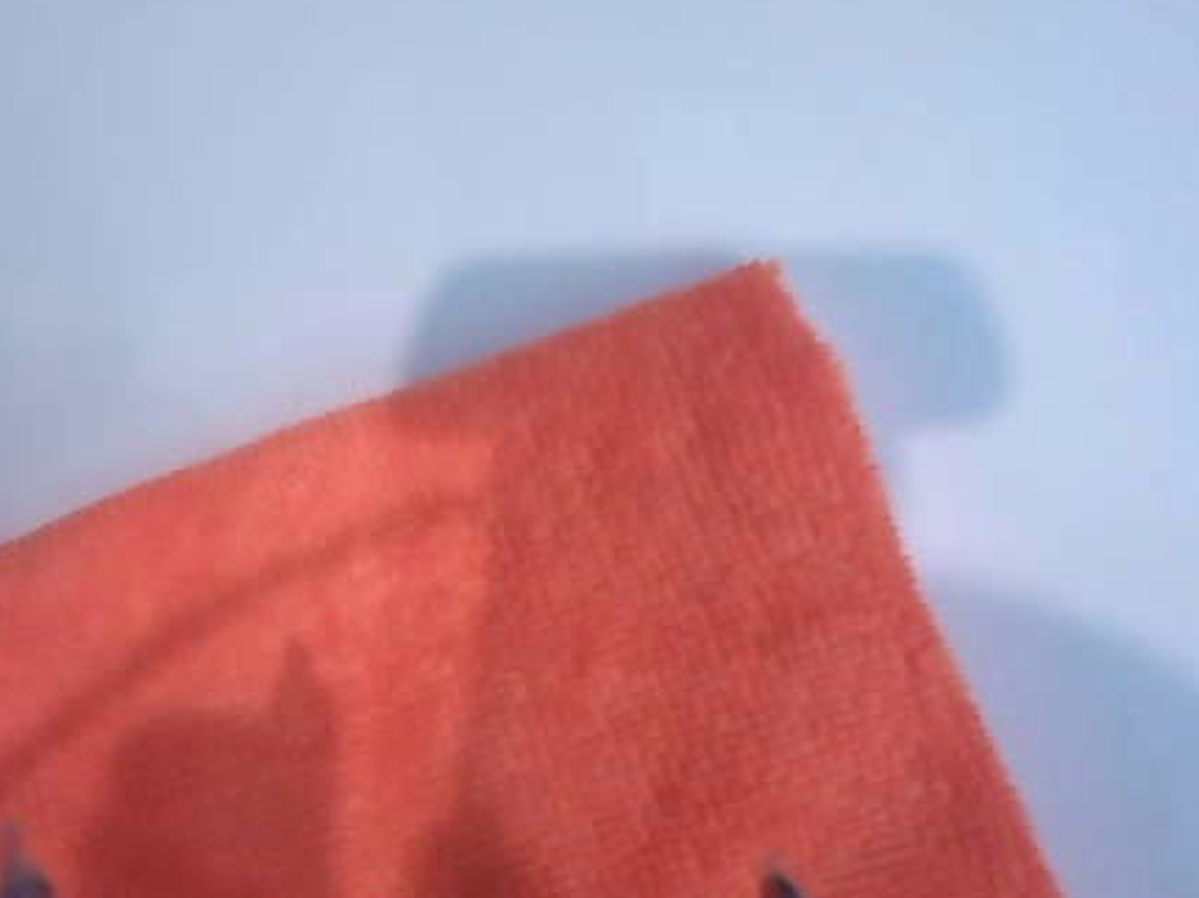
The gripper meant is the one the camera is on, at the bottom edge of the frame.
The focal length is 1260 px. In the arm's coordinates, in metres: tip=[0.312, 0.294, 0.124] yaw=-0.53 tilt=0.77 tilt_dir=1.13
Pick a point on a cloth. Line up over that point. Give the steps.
Cloth: pixel (449, 657)
Going straight down, the gripper lands at: (504, 801)
Offset right in the picture: about -0.008 m
Offset up in the picture: about 0.018 m
Picture right, in the arm's axes = (cos(yaw), sin(yaw)) = (cos(-0.53), sin(-0.53)) = (0.863, -0.506)
Picture up, in the arm's axes = (-sin(yaw), cos(yaw)) = (0.506, 0.863)
Move = offset right * picture right + offset up * picture up = -0.008 * (0.863, -0.506) + 0.018 * (0.506, 0.863) = (0.002, 0.020) m
Goal = tip + move = (0.312, 0.294) + (0.002, 0.020) = (0.314, 0.314) m
Distance to move = sqrt(0.002^2 + 0.020^2) = 0.02010 m
Lined up to begin with (within 0.02 m)? 0.02010 >= 0.02, so no
